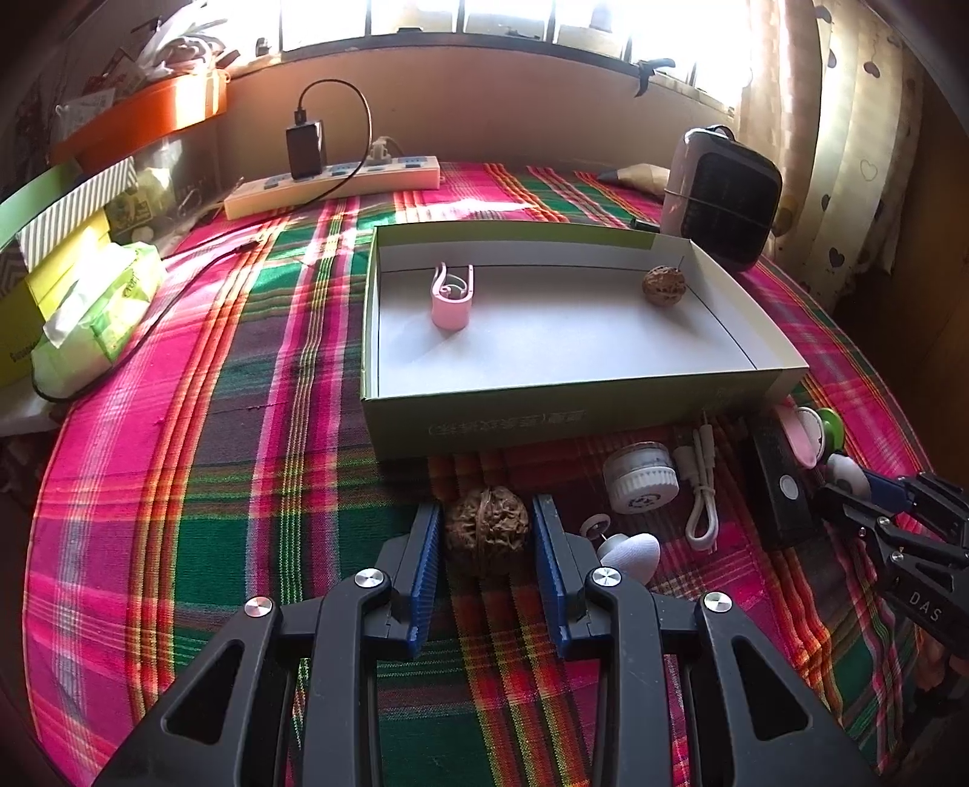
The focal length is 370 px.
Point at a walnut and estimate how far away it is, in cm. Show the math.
Pixel: (486, 528)
Edges: (445, 538), (529, 525)
Size in the image = √((529 - 445)² + (538 - 525)²) = 85 px
Physical size ≈ 2.6 cm
Distance from the camera = focal length · physical size / size in the image = 370 · 2.6 / 85 = 11.3 cm
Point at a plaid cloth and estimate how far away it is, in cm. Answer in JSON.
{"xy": [220, 476], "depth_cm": 13.0}
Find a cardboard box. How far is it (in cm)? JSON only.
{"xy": [563, 348], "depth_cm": 19.2}
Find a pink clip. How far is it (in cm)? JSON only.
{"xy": [452, 293], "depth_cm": 20.0}
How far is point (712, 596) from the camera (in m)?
0.063
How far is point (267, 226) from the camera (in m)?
0.293
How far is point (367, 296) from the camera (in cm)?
15.2
